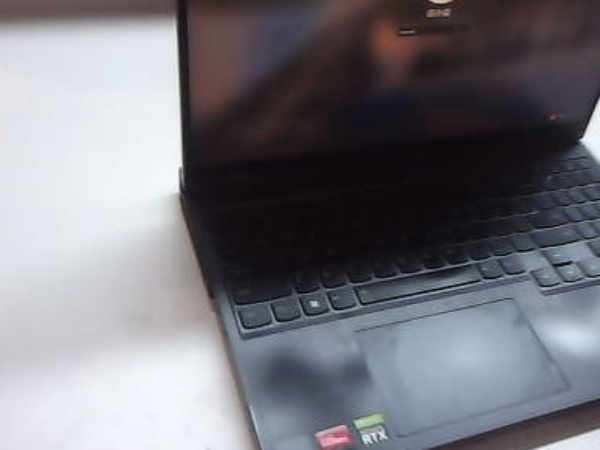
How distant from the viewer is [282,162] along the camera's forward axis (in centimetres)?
52.8

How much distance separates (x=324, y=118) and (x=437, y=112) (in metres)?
0.095

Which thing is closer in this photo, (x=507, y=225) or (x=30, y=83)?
(x=507, y=225)

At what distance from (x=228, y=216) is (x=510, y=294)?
0.674 feet

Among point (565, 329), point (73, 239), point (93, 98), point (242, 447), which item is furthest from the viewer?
point (93, 98)

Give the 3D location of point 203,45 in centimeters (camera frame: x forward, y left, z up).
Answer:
(44.6, 5.9, 11.2)

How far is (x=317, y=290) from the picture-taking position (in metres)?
0.463

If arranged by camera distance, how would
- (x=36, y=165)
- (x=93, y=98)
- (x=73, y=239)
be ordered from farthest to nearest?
(x=93, y=98)
(x=36, y=165)
(x=73, y=239)

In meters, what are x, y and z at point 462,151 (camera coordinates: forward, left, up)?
(0.578, -0.136, 0.062)

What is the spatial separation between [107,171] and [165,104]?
0.098m

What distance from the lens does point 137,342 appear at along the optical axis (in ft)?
1.472

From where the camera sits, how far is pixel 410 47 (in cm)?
49.5

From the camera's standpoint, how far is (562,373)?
433 millimetres

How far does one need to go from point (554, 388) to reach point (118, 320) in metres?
0.276

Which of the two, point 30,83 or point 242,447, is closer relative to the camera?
point 242,447

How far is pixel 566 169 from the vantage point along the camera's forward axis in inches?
22.93

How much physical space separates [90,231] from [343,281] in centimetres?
18.3

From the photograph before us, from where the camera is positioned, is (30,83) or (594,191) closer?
(594,191)

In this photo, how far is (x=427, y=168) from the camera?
565mm

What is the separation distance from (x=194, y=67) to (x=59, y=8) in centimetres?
33.7

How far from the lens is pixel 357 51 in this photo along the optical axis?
484mm

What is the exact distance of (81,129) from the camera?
59.2 cm

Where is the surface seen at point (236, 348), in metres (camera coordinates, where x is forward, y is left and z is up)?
(0.427, 0.038, -0.074)
